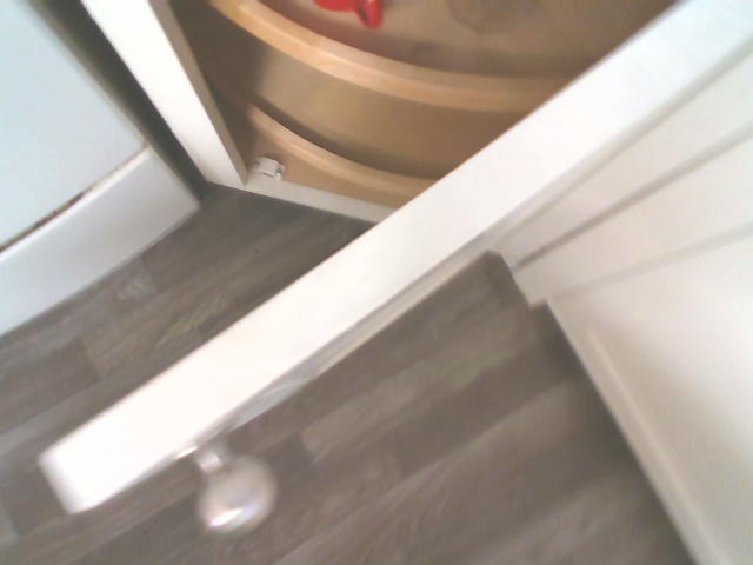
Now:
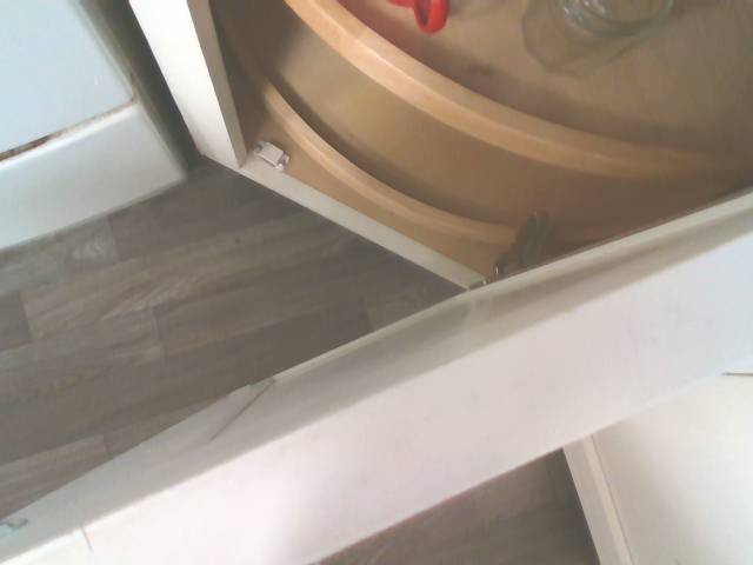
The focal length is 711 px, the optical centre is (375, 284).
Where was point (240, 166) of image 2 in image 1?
[244, 184]
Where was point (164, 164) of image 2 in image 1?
[179, 197]
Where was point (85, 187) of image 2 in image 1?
[118, 231]
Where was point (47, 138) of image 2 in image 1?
[81, 194]
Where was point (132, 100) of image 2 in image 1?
[143, 146]
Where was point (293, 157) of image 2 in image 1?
[288, 164]
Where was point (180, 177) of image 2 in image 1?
[195, 206]
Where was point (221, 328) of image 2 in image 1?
hidden
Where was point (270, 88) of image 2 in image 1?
[253, 110]
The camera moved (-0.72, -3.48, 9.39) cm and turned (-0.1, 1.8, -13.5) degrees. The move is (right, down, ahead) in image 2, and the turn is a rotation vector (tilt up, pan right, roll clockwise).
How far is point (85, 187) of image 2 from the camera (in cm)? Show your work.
Match in image 1: (118, 231)
Lens distortion: small
Corrected for the turn = (118, 231) rotated by (0.1, -1.8, 13.5) degrees = (113, 167)
Parallax in x = 113 − 85 = 28 px
Pixels from centre = 113 − 375 = -262 px
Depth = (focal length × move right − pixels from centre × move ahead) / parallax = (711 × (-0.72) − (-262) × 9.39) / 28 = (-511.92 − (-2460.18)) / 28 = 1948.26 / 28 = 69.6 cm
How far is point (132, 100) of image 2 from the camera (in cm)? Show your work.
Match in image 1: (143, 146)
Lens distortion: small
Corrected for the turn = (143, 146) rotated by (0.1, -1.8, 13.5) degrees = (158, 90)
Parallax in x = 158 − 132 = 26 px
Pixels from centre = 158 − 375 = -217 px
Depth = (focal length × move right − pixels from centre × move ahead) / parallax = (711 × (-0.72) − (-217) × 9.39) / 26 = (-511.92 − (-2037.63)) / 26 = 1525.71 / 26 = 58.7 cm
